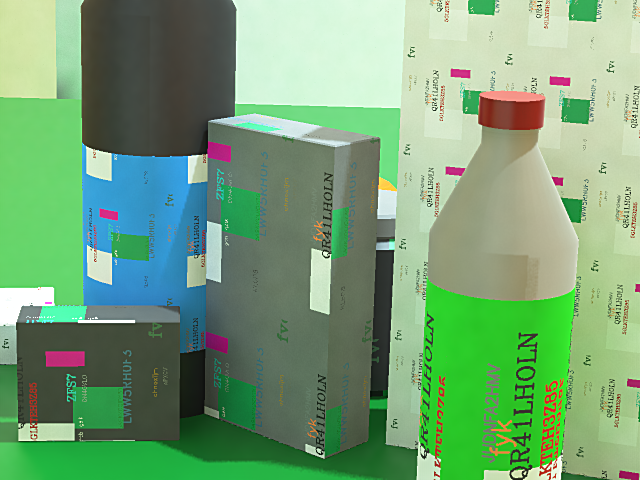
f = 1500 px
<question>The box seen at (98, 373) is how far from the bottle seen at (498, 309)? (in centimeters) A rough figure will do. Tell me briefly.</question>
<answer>Straight line: 25 cm.</answer>
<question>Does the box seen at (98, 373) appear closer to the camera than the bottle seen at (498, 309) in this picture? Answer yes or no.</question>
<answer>no</answer>
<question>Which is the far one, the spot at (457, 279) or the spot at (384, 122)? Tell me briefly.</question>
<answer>It would be the spot at (384, 122).</answer>
